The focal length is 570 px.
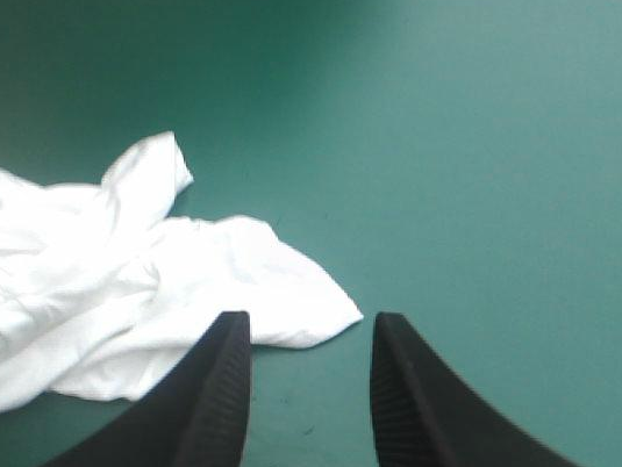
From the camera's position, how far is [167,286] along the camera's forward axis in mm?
383

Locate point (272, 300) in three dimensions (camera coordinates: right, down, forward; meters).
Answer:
(-0.026, 0.045, 0.393)

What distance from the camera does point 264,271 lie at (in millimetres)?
404

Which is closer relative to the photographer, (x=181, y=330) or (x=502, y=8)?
(x=181, y=330)

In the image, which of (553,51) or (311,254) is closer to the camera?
(311,254)

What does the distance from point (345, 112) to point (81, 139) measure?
0.215 m

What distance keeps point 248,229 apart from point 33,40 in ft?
0.875

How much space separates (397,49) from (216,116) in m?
0.187

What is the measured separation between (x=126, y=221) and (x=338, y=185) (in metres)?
0.162

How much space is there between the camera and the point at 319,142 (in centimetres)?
47.0

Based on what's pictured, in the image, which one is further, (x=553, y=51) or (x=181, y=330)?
(x=553, y=51)

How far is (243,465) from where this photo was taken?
34.9 centimetres

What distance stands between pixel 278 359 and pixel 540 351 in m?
0.180

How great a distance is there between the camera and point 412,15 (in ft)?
1.831

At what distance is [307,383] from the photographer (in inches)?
14.73

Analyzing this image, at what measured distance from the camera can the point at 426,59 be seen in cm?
53.0

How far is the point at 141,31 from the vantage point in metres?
0.509

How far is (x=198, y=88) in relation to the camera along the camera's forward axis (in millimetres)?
483

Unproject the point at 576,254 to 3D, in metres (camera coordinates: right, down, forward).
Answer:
(0.202, 0.016, 0.445)

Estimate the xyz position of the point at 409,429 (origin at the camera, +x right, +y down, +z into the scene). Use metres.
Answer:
(0.015, 0.029, 0.089)

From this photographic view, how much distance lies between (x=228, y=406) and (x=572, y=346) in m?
0.371
